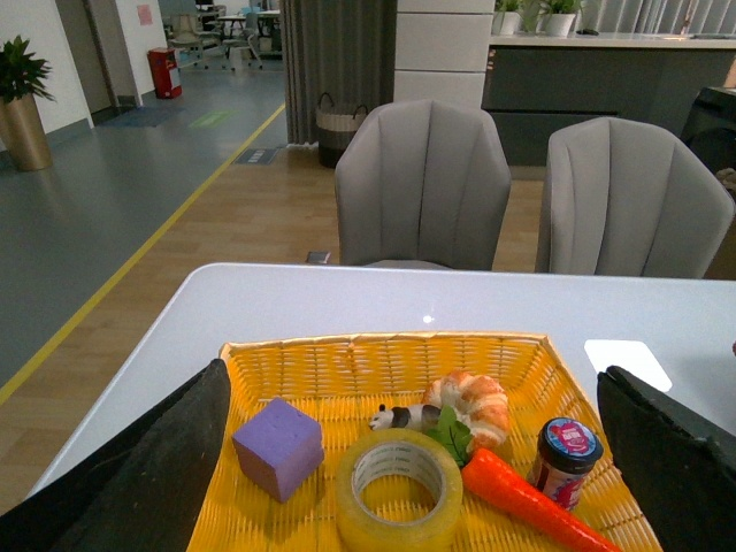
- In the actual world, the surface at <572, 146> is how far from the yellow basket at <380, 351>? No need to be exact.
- roughly 788 millimeters
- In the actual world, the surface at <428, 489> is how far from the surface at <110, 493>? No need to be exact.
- roughly 405 millimeters
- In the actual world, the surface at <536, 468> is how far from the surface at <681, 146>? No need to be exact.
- roughly 1008 millimeters
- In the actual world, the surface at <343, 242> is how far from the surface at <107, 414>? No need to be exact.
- roughly 836 millimeters
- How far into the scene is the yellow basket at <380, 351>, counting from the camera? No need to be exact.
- roughly 527 millimeters
